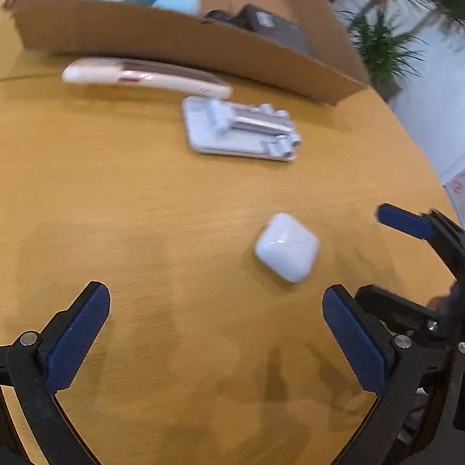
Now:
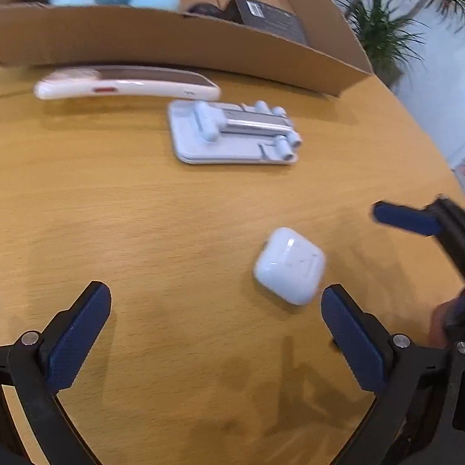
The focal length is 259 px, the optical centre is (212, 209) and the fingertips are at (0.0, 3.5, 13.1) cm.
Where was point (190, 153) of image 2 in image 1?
[201, 143]
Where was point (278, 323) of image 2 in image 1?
[274, 298]
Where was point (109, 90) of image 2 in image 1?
[133, 81]
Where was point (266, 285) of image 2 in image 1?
[265, 261]
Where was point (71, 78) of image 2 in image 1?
[97, 66]
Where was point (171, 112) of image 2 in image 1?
[185, 106]
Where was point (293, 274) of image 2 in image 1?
[290, 254]
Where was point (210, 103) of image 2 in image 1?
[221, 101]
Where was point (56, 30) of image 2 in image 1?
[85, 21]
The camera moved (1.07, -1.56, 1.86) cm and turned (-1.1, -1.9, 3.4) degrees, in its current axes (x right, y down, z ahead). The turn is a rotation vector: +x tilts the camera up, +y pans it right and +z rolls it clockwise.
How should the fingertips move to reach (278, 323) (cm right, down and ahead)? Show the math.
Match in image 1: (274, 298)
Lens distortion: too large to triangulate
Estimated depth ≈ 14.4 cm
Right of the camera ≈ 4.0 cm
Down from the camera ≈ 7.0 cm
Offset = (right, down, depth) - fingertips = (4.0, 7.0, 14.4) - (0.0, 3.5, 13.1) = (4.0, 3.5, 1.3) cm
Between the fingers? no
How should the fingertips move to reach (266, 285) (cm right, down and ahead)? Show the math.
Match in image 1: (265, 261)
Lens distortion: small
Without the rotation = (265, 261) rotated by (1.1, 1.9, -3.4) degrees = (277, 253)
Disparity in y = 253 - 285 = -32 px
Pixels from centre = 253 - 209 = 44 px
Depth = (focal length × move down - pixels from centre × move ahead) / disparity = (259 × (-1.56) - 44 × 1.86) / (-32) = (-404.04 - 81.84) / (-32) = -485.88 / (-32) = 15.2 cm
Right of the camera ≈ 3.3 cm
Down from the camera ≈ 4.7 cm
Offset = (right, down, depth) - fingertips = (3.3, 4.7, 15.2) - (0.0, 3.5, 13.1) = (3.3, 1.2, 2.1) cm
Between the fingers? no
